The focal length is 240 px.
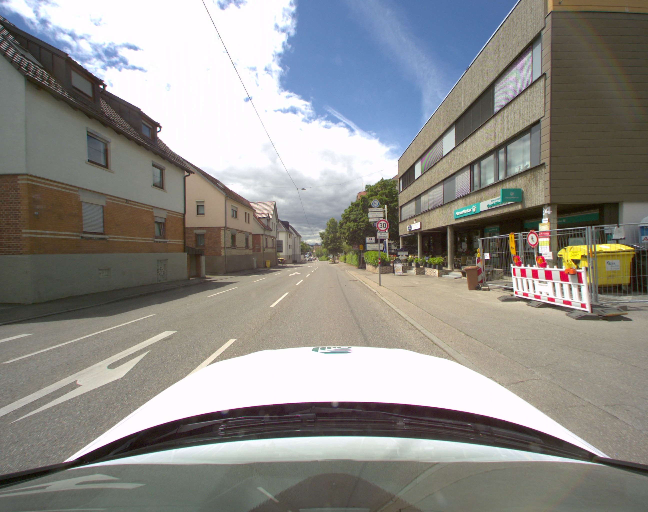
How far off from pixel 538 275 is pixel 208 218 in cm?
2392

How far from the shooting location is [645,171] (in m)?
8.22

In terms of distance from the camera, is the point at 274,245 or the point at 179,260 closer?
the point at 179,260

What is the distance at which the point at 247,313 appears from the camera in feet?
21.9

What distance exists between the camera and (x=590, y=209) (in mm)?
8953

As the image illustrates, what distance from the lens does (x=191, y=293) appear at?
1119cm

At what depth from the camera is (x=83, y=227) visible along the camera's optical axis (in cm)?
999

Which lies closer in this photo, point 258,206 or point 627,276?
point 627,276

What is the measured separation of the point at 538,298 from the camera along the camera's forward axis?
22.0ft

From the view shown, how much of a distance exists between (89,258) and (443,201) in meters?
19.0

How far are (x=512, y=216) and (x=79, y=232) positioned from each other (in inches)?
749

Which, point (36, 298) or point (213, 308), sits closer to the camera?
point (213, 308)

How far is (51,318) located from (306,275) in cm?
1531

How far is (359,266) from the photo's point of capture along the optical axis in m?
31.5

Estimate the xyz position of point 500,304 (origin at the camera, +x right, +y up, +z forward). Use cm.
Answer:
(502, -142, 707)

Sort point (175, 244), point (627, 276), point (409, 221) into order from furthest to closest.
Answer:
point (409, 221) → point (175, 244) → point (627, 276)

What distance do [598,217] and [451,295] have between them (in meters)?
6.01

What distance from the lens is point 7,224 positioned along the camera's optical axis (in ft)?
26.9

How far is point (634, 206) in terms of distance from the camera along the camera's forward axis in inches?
329

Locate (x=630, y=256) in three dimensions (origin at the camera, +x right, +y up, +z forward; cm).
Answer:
(884, -6, 711)

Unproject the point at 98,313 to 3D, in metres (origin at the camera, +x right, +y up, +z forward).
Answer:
(-7.02, -1.76, 7.40)

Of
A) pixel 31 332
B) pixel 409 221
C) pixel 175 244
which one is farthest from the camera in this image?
pixel 409 221

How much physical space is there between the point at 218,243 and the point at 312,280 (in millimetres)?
11882
